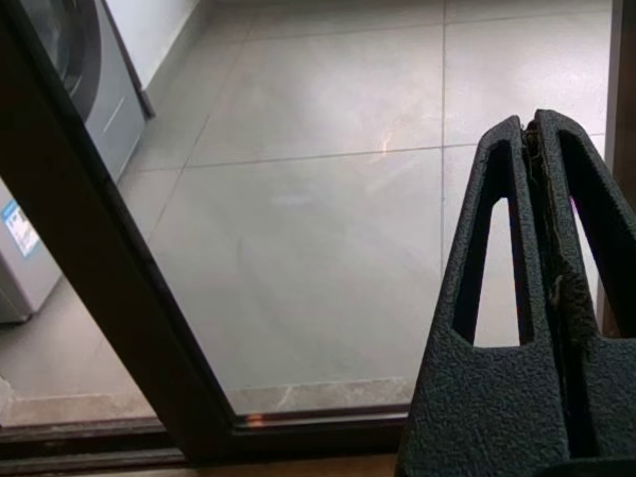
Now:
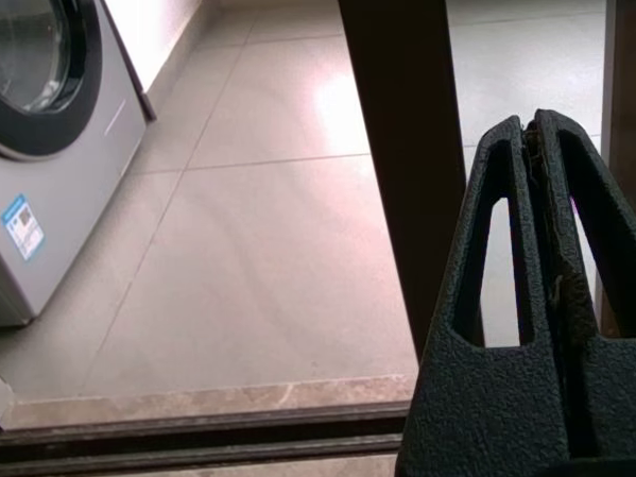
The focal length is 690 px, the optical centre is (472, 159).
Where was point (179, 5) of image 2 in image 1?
[179, 2]
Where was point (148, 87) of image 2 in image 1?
[146, 84]
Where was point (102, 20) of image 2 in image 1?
[101, 16]
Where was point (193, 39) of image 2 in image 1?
[193, 36]
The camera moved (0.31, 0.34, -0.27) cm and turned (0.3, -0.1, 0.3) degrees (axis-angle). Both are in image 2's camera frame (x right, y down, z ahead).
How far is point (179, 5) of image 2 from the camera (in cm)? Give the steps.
In image 1: (179, 2)
Lens distortion: small
Without the rotation = (179, 2) rotated by (-0.3, 0.1, -0.3) degrees = (180, 7)
Disparity in y = 7 − 5 = 2 px, too small to triangulate
Depth ≈ 179.4 cm
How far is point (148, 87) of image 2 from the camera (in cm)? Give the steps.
In image 1: (146, 84)
Lens distortion: small
Without the rotation = (146, 84) rotated by (-0.3, 0.1, -0.3) degrees = (147, 89)
Disparity in y = 89 − 87 = 2 px, too small to triangulate
Depth ≈ 160.2 cm
